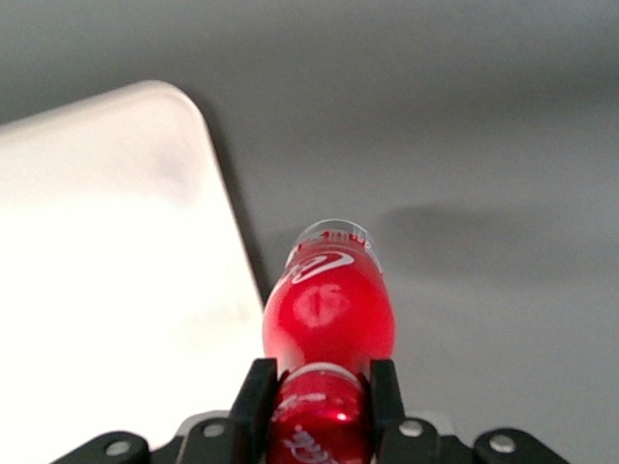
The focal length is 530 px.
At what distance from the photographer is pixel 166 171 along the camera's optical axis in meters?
0.383

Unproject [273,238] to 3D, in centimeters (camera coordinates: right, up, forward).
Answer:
(-2.5, -0.4, 38.2)

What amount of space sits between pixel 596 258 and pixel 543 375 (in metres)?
0.094

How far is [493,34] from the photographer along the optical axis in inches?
13.11

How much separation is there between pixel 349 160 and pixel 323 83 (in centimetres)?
5.6

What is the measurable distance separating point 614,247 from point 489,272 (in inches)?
3.46

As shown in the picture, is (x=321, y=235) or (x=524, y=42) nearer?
(x=321, y=235)

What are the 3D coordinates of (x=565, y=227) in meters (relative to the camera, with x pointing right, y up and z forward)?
(0.178, 0.003, 0.351)

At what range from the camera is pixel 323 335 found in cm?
15.6

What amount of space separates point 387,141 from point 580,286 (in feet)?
0.562

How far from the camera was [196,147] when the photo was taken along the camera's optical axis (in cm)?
37.5

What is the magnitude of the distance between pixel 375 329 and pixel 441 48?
24.1 cm

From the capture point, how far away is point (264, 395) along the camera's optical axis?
0.437ft

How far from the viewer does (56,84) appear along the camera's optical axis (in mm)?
381

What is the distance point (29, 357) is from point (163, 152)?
198 millimetres

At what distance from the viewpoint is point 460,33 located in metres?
0.336

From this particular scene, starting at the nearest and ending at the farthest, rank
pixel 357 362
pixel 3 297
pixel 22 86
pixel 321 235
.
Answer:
1. pixel 357 362
2. pixel 321 235
3. pixel 22 86
4. pixel 3 297

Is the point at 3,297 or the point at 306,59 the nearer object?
the point at 306,59

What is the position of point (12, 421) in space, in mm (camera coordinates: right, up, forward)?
(-236, -151, 440)

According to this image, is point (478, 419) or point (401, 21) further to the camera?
point (478, 419)

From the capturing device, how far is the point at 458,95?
34.4 cm

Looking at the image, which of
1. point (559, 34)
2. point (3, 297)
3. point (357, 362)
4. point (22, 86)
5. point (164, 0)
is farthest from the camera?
point (3, 297)

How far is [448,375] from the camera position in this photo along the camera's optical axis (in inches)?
15.13
